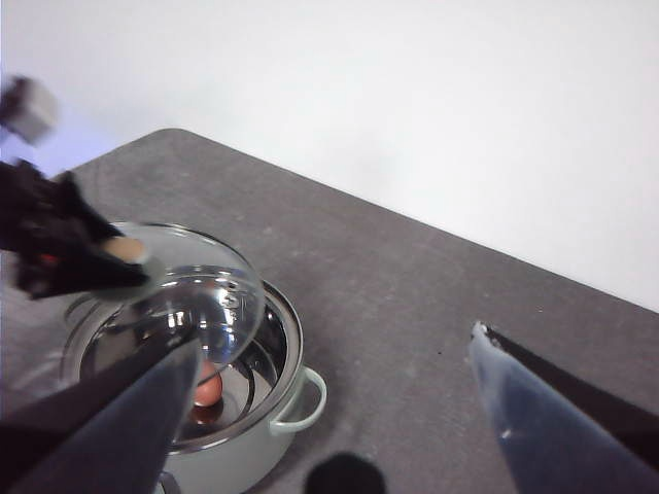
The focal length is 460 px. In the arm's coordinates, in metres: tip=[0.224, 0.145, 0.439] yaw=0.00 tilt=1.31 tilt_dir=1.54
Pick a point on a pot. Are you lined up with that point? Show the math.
Pot: pixel (232, 461)
Going straight down, the gripper lands: below the picture
Offset right in the picture ≈ -0.048 m
Offset up in the picture ≈ 0.133 m
Picture right, in the arm's axes = (cos(yaw), sin(yaw)) = (cos(0.00), sin(0.00)) = (1.000, 0.000)
Picture up, in the arm's axes = (-sin(yaw), cos(yaw)) = (0.000, 1.000)
Move = offset right × picture right + offset up × picture up = -0.048 × (1.000, 0.000) + 0.133 × (0.000, 1.000) = (-0.048, 0.133) m
Target = tip + move = (0.224, 0.145) + (-0.048, 0.133) = (0.176, 0.278) m
Distance to move = √((-0.048)² + 0.133²) = 0.141 m
Lined up (within 0.02 m)? 0.141 ≥ 0.02, so no
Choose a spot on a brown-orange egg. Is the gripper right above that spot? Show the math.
Brown-orange egg: pixel (208, 385)
Going straight down, the gripper lands: below the picture
Offset right in the picture ≈ -0.093 m
Offset up in the picture ≈ 0.236 m
Picture right, in the arm's axes = (cos(yaw), sin(yaw)) = (cos(0.00), sin(0.00)) = (1.000, 0.000)
Picture up, in the arm's axes = (-sin(yaw), cos(yaw)) = (0.000, 1.000)
Move = offset right × picture right + offset up × picture up = -0.093 × (1.000, 0.000) + 0.236 × (0.000, 1.000) = (-0.093, 0.236) m
Target = tip + move = (0.224, 0.145) + (-0.093, 0.236) = (0.131, 0.381) m
Distance to move = √((-0.093)² + 0.236²) = 0.254 m
Lined up (within 0.02 m)? 0.254 ≥ 0.02, so no
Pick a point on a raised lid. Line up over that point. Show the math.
Raised lid: pixel (200, 293)
Going straight down, the gripper lands: below the picture
Offset right in the picture ≈ -0.119 m
Offset up in the picture ≈ 0.310 m
Picture right, in the arm's axes = (cos(yaw), sin(yaw)) = (cos(0.00), sin(0.00)) = (1.000, 0.000)
Picture up, in the arm's axes = (-sin(yaw), cos(yaw)) = (0.000, 1.000)
Move = offset right × picture right + offset up × picture up = -0.119 × (1.000, 0.000) + 0.310 × (0.000, 1.000) = (-0.119, 0.310) m
Target = tip + move = (0.224, 0.145) + (-0.119, 0.310) = (0.105, 0.455) m
Distance to move = √((-0.119)² + 0.310²) = 0.332 m
Already lined up (within 0.02 m)? 0.332 ≥ 0.02, so no
